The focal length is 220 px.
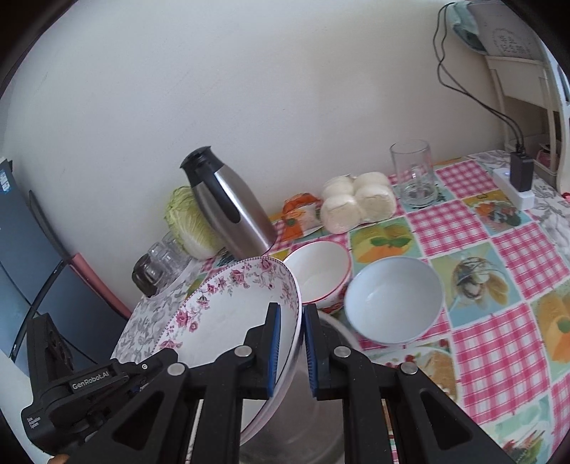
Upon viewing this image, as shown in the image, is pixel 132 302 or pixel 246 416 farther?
pixel 132 302

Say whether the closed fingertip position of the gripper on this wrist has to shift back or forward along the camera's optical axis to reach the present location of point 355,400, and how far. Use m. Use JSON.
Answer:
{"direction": "back", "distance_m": 0.079}

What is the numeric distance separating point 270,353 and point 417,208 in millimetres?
412

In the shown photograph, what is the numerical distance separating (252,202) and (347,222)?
21.1cm

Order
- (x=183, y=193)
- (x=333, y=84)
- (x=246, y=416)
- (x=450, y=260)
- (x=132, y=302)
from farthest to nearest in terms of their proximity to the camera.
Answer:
(x=132, y=302) → (x=183, y=193) → (x=333, y=84) → (x=450, y=260) → (x=246, y=416)

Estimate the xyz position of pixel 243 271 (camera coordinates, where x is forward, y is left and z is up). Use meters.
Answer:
(0.198, 0.042, -0.018)

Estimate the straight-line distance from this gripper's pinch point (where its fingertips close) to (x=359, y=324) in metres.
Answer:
0.129

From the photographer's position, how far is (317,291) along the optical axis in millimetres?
344

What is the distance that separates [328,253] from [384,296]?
4.31 inches

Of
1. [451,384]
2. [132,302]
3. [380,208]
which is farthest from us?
[132,302]

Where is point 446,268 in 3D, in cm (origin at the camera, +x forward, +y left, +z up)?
(25.3, -22.5, -2.5)

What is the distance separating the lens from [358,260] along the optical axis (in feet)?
1.145

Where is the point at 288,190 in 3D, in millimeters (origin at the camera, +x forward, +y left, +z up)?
(617, 1, 175)

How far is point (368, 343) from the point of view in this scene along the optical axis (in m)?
0.242

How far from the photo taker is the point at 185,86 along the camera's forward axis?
0.425 meters

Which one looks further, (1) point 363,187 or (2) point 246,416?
(1) point 363,187

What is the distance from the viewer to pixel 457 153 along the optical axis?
440 mm

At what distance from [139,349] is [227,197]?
1.552ft

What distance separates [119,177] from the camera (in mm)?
629

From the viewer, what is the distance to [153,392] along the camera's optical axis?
0.162 ft

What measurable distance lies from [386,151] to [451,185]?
0.205 metres

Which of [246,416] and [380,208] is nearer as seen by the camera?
[246,416]

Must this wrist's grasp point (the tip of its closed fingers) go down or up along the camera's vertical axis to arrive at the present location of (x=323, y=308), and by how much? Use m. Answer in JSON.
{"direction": "down", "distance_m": 0.036}

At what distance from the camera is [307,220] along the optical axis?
0.453 m

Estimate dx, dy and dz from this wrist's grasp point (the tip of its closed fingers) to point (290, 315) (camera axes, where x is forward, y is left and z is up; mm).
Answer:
(21, 0, -9)

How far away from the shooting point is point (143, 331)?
1.675ft

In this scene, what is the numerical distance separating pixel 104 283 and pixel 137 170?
115.6 centimetres
